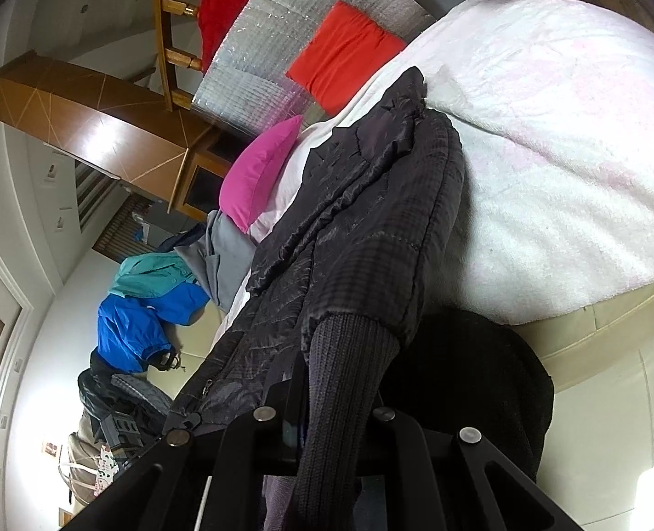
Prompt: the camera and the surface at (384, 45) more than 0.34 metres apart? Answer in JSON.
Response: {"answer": true}

